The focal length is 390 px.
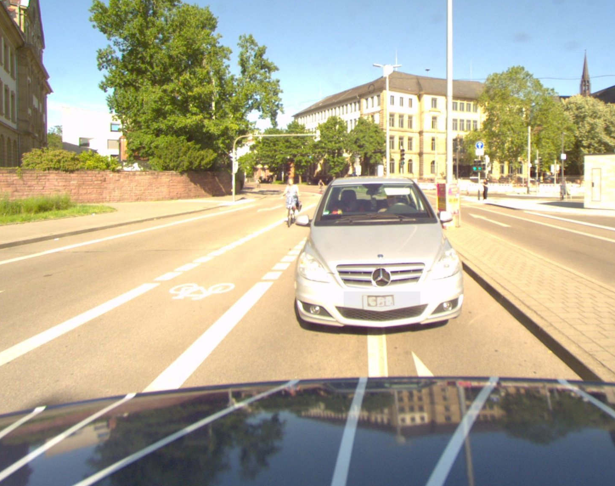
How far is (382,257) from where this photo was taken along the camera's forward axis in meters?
3.83

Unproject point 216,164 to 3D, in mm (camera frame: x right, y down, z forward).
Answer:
(-8143, -7511, 37197)

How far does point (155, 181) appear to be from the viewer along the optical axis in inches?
1206

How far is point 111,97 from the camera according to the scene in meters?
35.8

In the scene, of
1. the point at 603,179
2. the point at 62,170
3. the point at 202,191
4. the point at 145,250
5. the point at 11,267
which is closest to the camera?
the point at 11,267

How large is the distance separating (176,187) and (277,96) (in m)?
13.7

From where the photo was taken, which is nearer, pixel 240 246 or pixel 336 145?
pixel 240 246

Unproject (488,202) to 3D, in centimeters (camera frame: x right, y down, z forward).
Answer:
(1282, -273, 2547)

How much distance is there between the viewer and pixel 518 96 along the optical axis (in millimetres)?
55974

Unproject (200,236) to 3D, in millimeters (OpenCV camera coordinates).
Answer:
(-3280, -293, 13130)

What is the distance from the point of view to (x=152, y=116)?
32.0m

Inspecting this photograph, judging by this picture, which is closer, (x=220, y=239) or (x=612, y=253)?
(x=612, y=253)

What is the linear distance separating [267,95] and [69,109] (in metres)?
62.0

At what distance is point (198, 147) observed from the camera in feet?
106

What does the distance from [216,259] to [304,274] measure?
550cm

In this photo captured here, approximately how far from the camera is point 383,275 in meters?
3.61

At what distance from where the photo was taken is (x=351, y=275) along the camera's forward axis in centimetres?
366

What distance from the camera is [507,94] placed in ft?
189

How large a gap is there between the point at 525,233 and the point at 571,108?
218 ft

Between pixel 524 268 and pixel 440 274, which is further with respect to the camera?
pixel 524 268

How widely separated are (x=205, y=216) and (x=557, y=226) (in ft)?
51.7

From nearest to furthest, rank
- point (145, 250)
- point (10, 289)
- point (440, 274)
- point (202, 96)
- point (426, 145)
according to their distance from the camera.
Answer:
point (440, 274), point (10, 289), point (145, 250), point (202, 96), point (426, 145)

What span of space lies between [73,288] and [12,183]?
21.6m
